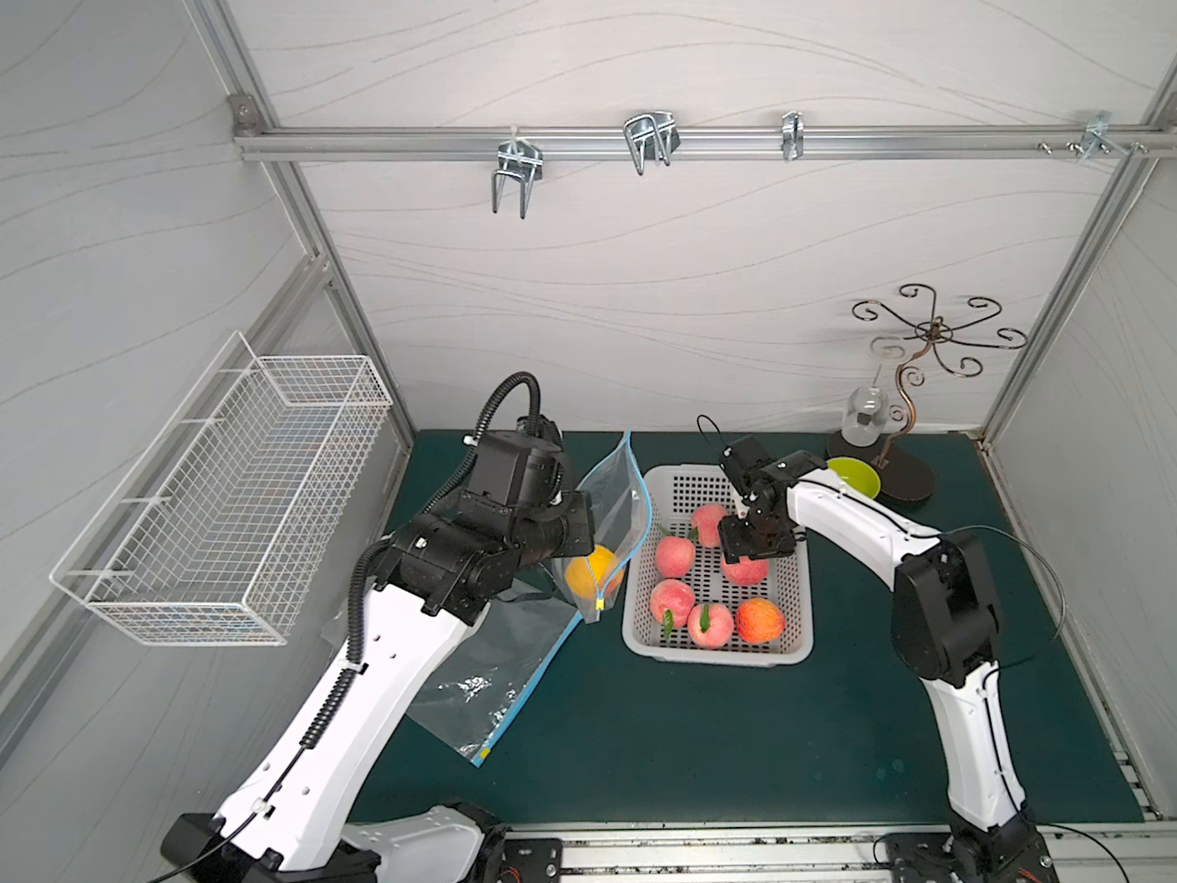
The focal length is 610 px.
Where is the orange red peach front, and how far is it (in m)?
(759, 621), 0.903 m
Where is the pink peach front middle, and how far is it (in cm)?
(712, 625), 89.1 cm
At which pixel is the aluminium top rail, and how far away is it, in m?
(1043, 143), 0.801 m
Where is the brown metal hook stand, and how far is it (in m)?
(901, 471), 1.149 m
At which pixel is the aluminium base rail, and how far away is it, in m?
(769, 862), 0.765 m
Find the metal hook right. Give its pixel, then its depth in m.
(1096, 134), 0.780 m
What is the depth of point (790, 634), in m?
0.91
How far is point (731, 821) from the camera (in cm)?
79.1
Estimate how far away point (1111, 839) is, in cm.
79.2
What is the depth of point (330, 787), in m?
0.39
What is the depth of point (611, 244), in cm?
95.4
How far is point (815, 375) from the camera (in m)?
1.19
